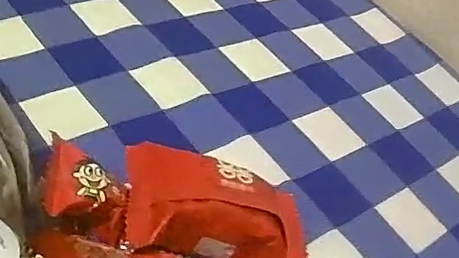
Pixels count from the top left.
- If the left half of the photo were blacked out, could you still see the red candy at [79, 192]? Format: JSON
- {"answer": "no"}
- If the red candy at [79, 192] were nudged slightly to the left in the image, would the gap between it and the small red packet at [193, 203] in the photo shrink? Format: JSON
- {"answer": "no"}
